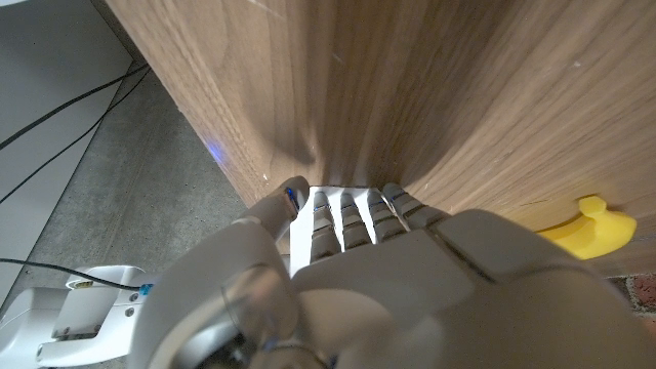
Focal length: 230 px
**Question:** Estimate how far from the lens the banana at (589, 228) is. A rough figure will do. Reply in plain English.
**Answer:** Measured from the camera, the banana at (589, 228) is 195 millimetres away.

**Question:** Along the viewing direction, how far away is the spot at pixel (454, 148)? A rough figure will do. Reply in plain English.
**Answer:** The camera is separated from the spot at pixel (454, 148) by 135 millimetres.

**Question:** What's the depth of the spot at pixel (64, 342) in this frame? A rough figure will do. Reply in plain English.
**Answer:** Relative to the camera, the spot at pixel (64, 342) sits at a depth of 224 millimetres.

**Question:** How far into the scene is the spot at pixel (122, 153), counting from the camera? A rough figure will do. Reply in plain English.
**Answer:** Looking through the camera, the spot at pixel (122, 153) is about 1091 millimetres away.

